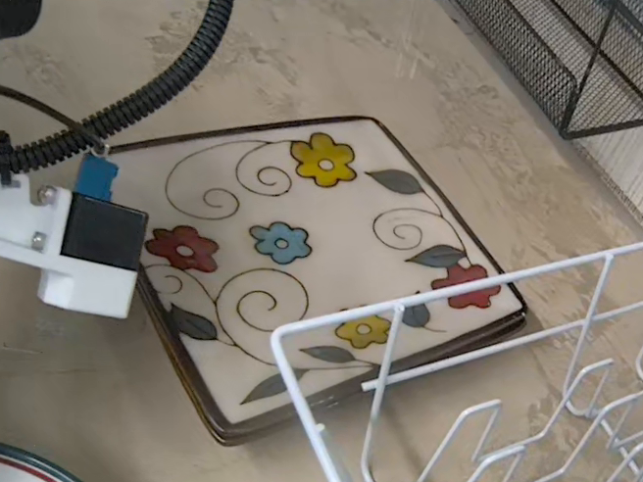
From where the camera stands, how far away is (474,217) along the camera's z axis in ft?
1.833

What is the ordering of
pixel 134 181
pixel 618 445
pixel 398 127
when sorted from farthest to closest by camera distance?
pixel 398 127
pixel 134 181
pixel 618 445

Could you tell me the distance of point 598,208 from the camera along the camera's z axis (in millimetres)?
598

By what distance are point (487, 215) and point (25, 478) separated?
0.380 metres

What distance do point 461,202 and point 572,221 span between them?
0.107 metres

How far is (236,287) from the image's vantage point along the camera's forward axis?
16.63 inches

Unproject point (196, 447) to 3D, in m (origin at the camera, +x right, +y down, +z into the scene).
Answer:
(-0.064, 0.108, 0.384)

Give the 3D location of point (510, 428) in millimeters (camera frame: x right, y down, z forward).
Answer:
(125, 115, 413)

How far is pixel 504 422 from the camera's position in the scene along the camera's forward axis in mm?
416

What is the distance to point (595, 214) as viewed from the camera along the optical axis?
23.26 inches

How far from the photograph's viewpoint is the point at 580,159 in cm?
64.9

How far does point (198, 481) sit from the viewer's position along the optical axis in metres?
0.369

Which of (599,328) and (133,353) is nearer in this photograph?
(133,353)

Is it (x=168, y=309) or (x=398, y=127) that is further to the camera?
(x=398, y=127)

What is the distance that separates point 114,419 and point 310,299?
0.123m

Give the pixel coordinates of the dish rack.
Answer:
[340, 466]

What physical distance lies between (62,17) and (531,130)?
1.390 ft

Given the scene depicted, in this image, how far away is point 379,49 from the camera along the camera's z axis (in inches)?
28.35
